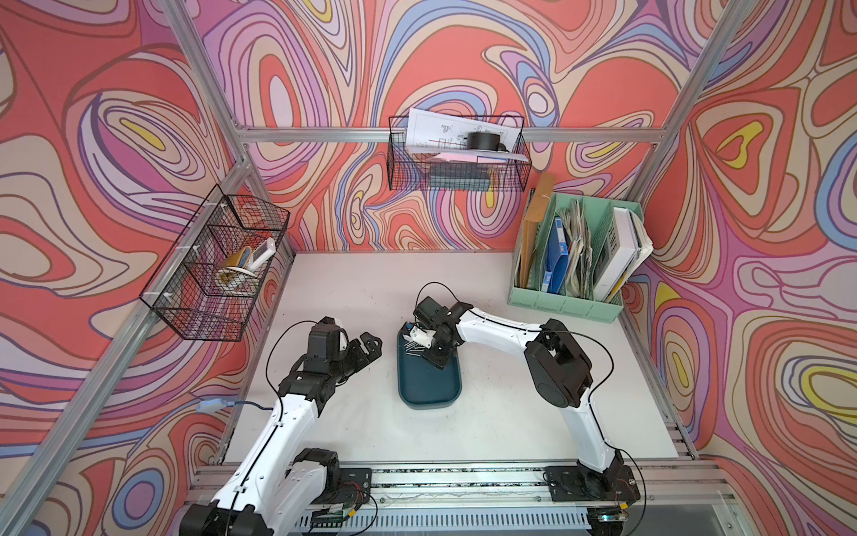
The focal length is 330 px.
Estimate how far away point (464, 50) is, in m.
0.787
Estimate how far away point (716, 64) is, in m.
0.767
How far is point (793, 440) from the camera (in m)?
0.609
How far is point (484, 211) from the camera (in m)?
1.145
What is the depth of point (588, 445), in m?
0.617
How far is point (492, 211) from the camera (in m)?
1.146
